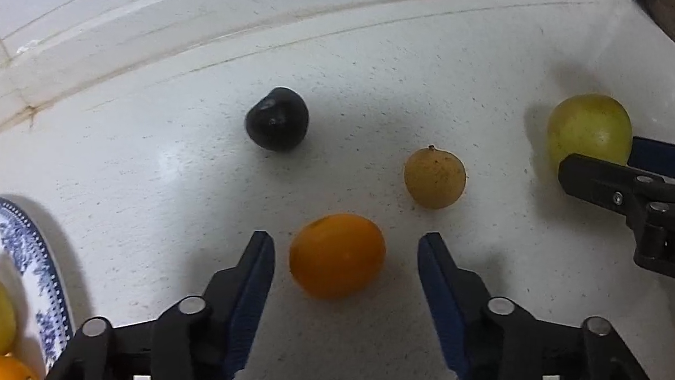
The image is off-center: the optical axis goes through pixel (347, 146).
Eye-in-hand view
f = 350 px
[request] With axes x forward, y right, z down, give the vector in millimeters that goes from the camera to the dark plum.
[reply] [152, -30, -11]
